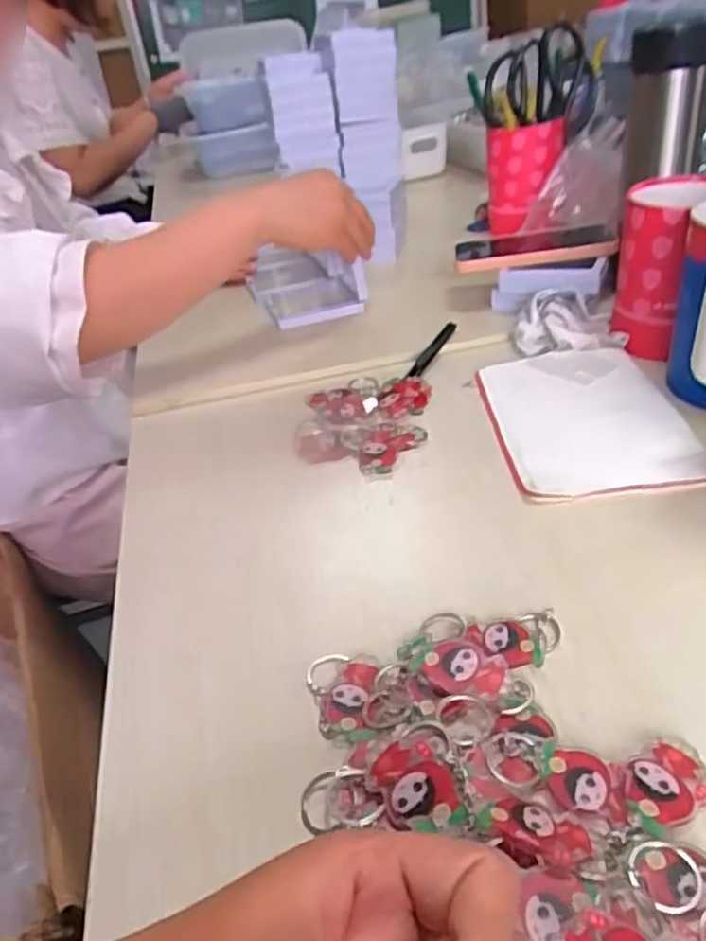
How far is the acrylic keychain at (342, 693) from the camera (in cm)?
34.4
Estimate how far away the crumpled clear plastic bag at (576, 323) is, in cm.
62.5
